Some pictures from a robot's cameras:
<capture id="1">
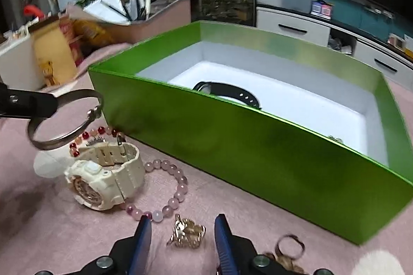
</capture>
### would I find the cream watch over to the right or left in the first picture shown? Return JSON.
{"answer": "left"}

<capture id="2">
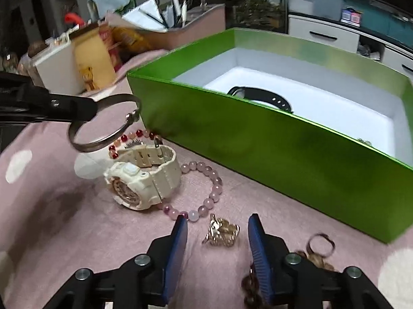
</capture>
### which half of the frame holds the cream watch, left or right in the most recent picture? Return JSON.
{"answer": "left"}

